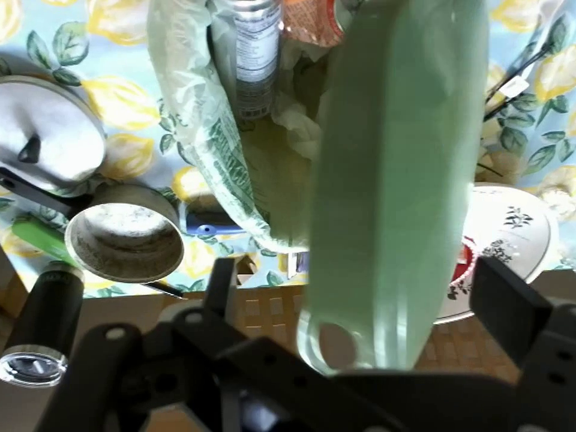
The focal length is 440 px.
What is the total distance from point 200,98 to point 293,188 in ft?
0.597

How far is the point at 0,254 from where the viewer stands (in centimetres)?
169.3

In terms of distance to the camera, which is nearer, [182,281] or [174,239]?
[174,239]

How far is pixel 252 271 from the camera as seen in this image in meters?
0.751

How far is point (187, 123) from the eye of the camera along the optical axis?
0.331 m

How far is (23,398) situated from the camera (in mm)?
1398

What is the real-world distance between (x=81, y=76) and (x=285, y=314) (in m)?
0.670

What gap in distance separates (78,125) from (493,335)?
51.6 cm

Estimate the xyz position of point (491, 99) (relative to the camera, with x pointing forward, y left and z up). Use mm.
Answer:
(587, -266, 152)

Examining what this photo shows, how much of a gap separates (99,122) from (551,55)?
564mm

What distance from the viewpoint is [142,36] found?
48.1 centimetres

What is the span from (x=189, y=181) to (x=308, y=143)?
21.9 centimetres

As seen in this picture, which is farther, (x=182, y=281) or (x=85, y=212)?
(x=182, y=281)

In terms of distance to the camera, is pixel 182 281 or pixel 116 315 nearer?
pixel 182 281

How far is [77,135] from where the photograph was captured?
532 mm

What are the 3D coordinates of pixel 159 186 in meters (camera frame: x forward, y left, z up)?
(0.627, 0.185, 0.042)

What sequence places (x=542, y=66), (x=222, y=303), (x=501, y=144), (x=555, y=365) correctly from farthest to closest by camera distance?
(x=501, y=144)
(x=542, y=66)
(x=222, y=303)
(x=555, y=365)

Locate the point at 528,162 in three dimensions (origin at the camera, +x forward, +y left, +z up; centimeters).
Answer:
(67.3, -36.1, 8.1)

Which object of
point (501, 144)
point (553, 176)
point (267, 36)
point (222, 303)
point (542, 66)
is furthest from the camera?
point (553, 176)

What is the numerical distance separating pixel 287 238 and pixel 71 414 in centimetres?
35.0

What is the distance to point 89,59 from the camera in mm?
492

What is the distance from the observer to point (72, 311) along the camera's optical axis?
0.668 metres

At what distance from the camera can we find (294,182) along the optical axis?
1.595 ft
